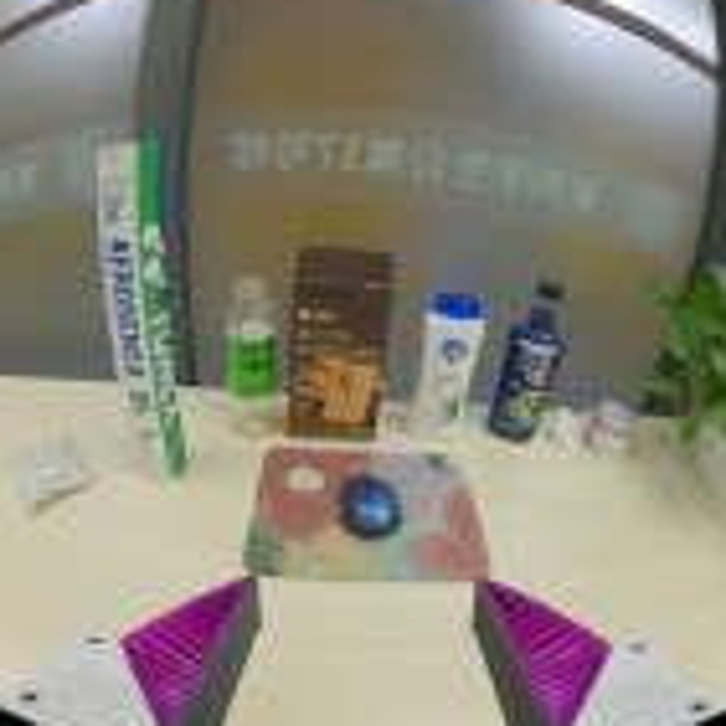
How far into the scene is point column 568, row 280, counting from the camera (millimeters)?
725 millimeters
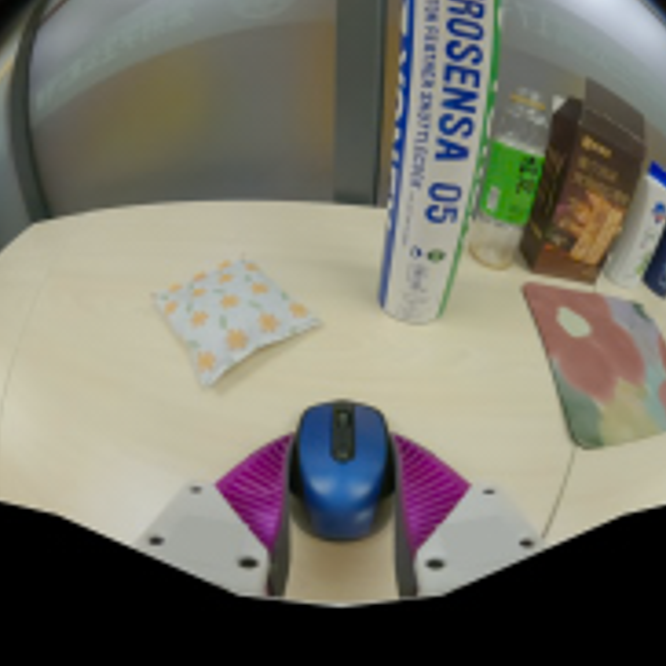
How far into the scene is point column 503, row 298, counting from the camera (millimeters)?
298 millimeters
